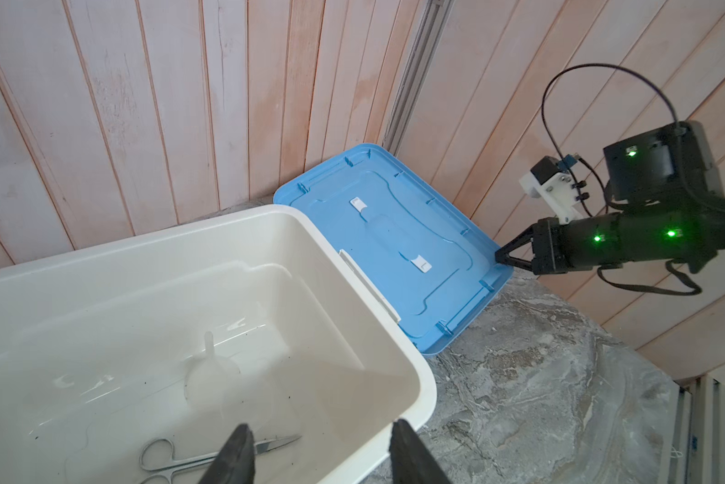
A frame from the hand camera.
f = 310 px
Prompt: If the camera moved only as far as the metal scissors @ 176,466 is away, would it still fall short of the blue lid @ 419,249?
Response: yes

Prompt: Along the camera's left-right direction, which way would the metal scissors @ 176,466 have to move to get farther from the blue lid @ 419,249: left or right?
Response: left

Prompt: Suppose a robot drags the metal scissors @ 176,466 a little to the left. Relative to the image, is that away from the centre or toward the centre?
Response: away from the centre

